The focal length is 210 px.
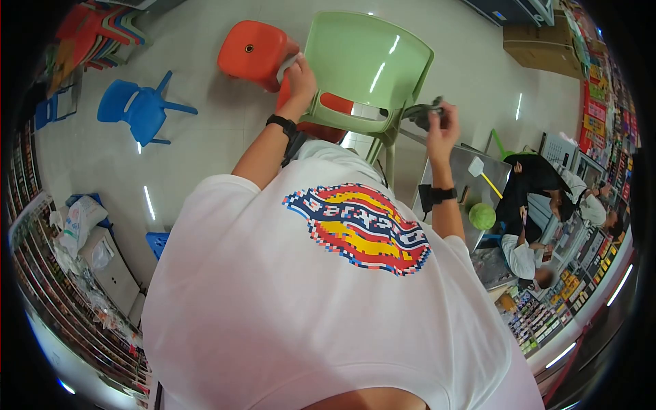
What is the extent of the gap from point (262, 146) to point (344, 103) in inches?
22.01

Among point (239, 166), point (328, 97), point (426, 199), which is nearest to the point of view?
point (239, 166)

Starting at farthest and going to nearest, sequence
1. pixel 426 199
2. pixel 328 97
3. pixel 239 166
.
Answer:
pixel 328 97 > pixel 426 199 > pixel 239 166

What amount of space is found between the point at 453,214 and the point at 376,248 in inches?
10.71

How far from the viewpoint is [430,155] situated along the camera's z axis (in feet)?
1.37

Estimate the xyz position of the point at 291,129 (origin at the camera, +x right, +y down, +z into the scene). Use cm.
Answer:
(-7.5, -15.1, 41.8)

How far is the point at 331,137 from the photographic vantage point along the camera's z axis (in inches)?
32.93

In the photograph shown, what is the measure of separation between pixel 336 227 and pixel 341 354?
15.3 centimetres

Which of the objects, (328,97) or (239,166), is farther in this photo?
(328,97)

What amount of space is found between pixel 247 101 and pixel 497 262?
3.13 m

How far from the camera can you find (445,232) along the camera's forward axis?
398 millimetres

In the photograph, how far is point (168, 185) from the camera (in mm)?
1403

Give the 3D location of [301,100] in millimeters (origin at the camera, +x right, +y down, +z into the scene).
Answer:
(-55, -223, 423)

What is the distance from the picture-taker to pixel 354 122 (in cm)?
52.3

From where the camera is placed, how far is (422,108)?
0.41 metres

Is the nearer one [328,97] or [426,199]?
[426,199]

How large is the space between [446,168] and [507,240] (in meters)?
2.31

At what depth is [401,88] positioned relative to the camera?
499mm

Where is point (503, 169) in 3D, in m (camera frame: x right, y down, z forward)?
(1.863, -0.341, 1.609)

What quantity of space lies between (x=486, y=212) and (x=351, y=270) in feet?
4.03

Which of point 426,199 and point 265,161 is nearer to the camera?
point 265,161

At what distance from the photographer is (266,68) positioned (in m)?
0.83

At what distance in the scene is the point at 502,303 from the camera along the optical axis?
1.58 m
